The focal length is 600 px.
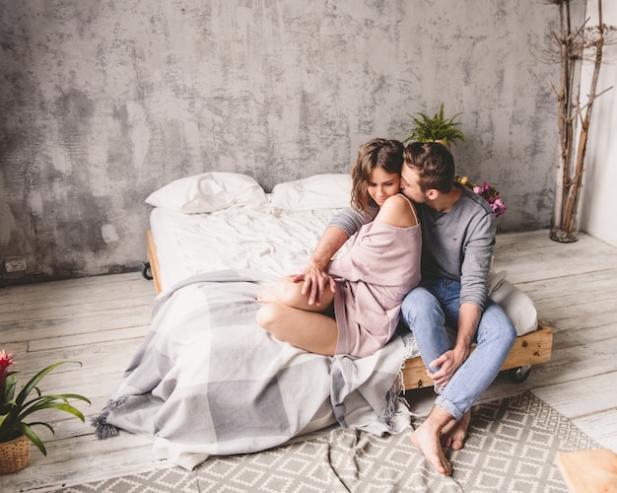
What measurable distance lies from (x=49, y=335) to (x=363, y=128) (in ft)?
7.16

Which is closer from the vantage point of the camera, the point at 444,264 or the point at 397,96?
the point at 444,264

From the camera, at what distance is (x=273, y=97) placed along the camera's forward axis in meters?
3.61

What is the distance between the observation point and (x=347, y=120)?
3.77m

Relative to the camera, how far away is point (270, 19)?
3.48 meters

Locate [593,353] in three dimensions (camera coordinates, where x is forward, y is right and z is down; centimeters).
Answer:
(259, 123, 46)

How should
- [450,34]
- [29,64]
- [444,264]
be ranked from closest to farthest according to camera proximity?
[444,264], [29,64], [450,34]

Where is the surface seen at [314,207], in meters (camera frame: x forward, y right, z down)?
(3.43, 0.04, -0.22)

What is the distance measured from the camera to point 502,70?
156 inches

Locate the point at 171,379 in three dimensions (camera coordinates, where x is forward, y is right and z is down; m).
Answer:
(2.02, -0.46, 0.44)

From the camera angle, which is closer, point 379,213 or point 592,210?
point 379,213

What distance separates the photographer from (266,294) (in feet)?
6.99

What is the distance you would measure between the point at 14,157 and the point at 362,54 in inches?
82.2

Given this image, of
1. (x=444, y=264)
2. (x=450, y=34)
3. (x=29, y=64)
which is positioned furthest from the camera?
(x=450, y=34)

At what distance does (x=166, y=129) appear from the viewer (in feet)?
11.5

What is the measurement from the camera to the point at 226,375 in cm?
195

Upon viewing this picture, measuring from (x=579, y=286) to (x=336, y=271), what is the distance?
183 centimetres

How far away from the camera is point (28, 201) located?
3389 millimetres

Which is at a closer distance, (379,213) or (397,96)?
(379,213)

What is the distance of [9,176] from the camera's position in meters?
3.31

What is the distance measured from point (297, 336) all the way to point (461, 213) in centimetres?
72

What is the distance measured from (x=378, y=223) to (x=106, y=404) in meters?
1.15

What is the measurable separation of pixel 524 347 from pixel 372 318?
610 mm
